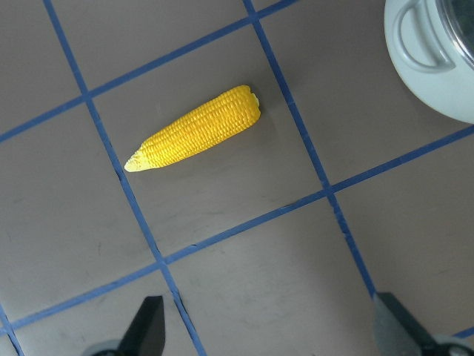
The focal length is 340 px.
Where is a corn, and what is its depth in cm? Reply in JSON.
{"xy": [224, 116], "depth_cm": 39.6}
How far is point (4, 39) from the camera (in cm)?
45.1
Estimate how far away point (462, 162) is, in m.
0.42
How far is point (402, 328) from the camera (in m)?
0.12
